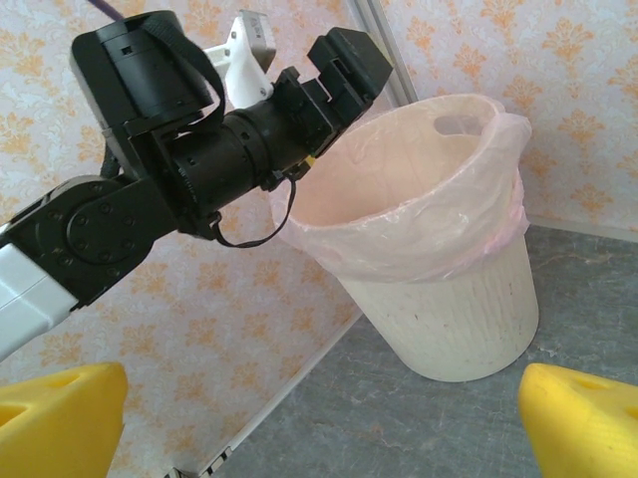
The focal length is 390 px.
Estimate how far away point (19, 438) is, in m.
0.062
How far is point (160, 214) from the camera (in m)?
0.236
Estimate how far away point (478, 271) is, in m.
0.399
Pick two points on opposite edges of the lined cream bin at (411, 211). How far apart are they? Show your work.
Actual size ≈ 24.1 cm
Opposite edges: (364, 311), (518, 160)
Size in pixels = sqrt((518 - 364)^2 + (311 - 160)^2) = 216 px
